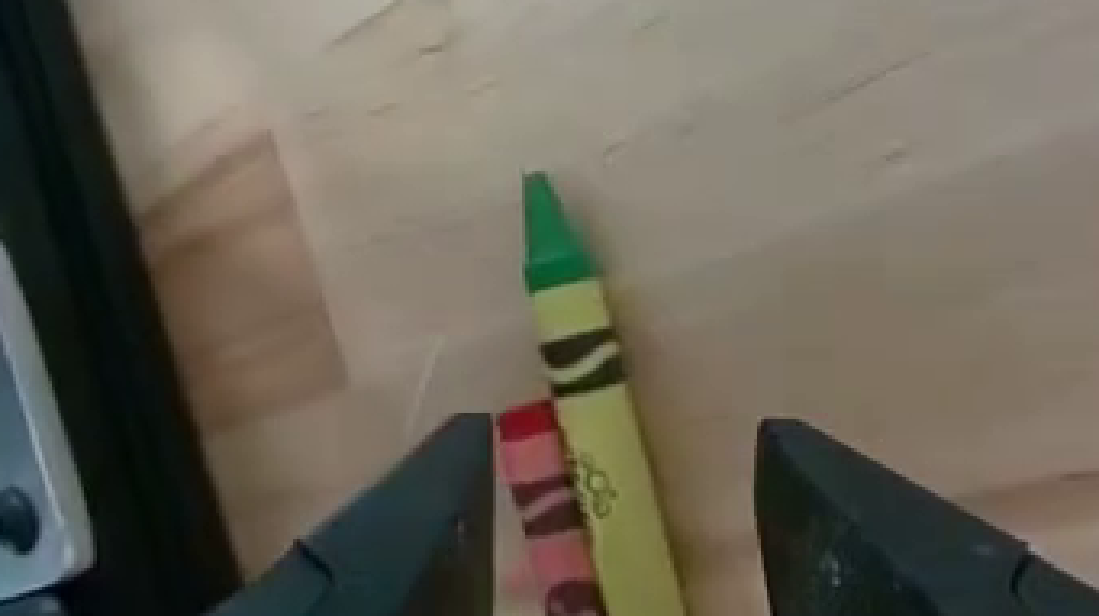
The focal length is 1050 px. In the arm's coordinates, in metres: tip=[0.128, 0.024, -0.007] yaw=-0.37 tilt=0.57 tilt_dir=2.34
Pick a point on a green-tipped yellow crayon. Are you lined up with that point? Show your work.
Green-tipped yellow crayon: pixel (575, 366)
Where the gripper would land: (671, 438)
Gap right in the picture: about -0.011 m
Gap up in the picture: about 0.008 m
Picture right, in the arm's axes = (cos(yaw), sin(yaw)) = (cos(-0.37), sin(-0.37)) = (0.932, -0.362)
Picture up, in the arm's axes = (-sin(yaw), cos(yaw)) = (0.362, 0.932)
Move = gap right * picture right + gap up * picture up = -0.011 * (0.932, -0.362) + 0.008 * (0.362, 0.932) = (-0.007, 0.011) m
Target = tip + move = (0.128, 0.024) + (-0.007, 0.011) = (0.121, 0.035) m
Distance to move = sqrt((-0.007)^2 + 0.011^2) = 0.013 m
Lined up (within 0.02 m)? 0.013 < 0.02, so yes
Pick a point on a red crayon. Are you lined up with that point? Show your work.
Red crayon: pixel (533, 491)
Where the gripper would land: (671, 438)
Gap right in the picture: about -0.015 m
Gap up in the picture: about -0.007 m
Picture right, in the arm's axes = (cos(yaw), sin(yaw)) = (cos(-0.37), sin(-0.37)) = (0.932, -0.362)
Picture up, in the arm's axes = (-sin(yaw), cos(yaw)) = (0.362, 0.932)
Move = gap right * picture right + gap up * picture up = -0.015 * (0.932, -0.362) + (-0.007) * (0.362, 0.932) = (-0.017, -0.001) m
Target = tip + move = (0.128, 0.024) + (-0.017, -0.001) = (0.111, 0.023) m
Distance to move = sqrt((-0.017)^2 + (-0.001)^2) = 0.017 m
Lined up (within 0.02 m)? 0.017 < 0.02, so yes
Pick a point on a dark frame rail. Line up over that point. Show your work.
Dark frame rail: pixel (107, 433)
Where the gripper would land: (671, 438)
Gap right in the picture: about -0.082 m
Gap up in the picture: about -0.008 m
Picture right, in the arm's axes = (cos(yaw), sin(yaw)) = (cos(-0.37), sin(-0.37)) = (0.932, -0.362)
Picture up, in the arm's axes = (-sin(yaw), cos(yaw)) = (0.362, 0.932)
Move = gap right * picture right + gap up * picture up = -0.082 * (0.932, -0.362) + (-0.008) * (0.362, 0.932) = (-0.079, 0.022) m
Target = tip + move = (0.128, 0.024) + (-0.079, 0.022) = (0.049, 0.046) m
Distance to move = sqrt((-0.079)^2 + 0.022^2) = 0.082 m
Lined up to begin with (within 0.02 m)? 0.082 >= 0.02, so no
